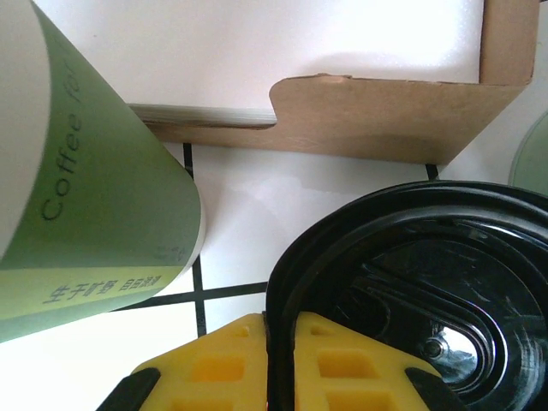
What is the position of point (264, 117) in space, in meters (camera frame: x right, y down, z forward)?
(-0.003, -0.032, 0.120)

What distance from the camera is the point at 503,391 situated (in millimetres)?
91

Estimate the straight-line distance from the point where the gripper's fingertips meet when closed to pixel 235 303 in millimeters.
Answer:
45

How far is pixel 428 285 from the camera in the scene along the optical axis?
0.094 meters

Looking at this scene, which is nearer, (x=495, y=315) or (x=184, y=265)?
(x=495, y=315)

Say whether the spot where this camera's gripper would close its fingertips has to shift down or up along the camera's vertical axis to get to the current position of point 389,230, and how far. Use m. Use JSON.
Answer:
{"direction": "up", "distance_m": 0.029}

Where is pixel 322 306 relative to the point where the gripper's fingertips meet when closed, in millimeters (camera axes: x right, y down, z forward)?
(11, -7, 1)

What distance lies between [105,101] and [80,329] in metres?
0.116

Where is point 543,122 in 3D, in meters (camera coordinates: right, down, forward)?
(0.100, -0.032, 0.125)

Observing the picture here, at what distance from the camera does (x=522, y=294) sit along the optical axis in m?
0.089

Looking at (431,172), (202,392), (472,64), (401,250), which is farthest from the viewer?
(431,172)

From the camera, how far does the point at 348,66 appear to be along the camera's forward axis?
0.115 m

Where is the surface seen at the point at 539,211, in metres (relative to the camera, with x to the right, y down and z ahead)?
(0.057, 0.001, 0.072)

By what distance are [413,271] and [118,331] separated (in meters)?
0.119

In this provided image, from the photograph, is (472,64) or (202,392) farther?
(472,64)

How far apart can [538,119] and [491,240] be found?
7.7cm

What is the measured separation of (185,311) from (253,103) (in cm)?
8.6

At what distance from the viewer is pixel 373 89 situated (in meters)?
0.085

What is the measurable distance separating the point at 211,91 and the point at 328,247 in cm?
7.4

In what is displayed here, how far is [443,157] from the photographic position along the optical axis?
0.407 ft

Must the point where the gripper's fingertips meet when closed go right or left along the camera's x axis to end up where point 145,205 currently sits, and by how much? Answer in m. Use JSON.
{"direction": "left", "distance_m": 0.033}

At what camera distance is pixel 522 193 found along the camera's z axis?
72 mm

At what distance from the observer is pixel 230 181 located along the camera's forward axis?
146mm

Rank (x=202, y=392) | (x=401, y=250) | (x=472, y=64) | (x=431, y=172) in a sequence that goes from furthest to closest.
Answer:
(x=431, y=172) > (x=472, y=64) > (x=401, y=250) > (x=202, y=392)

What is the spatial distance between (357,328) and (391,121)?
0.062 meters

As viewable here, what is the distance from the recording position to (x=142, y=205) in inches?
3.18
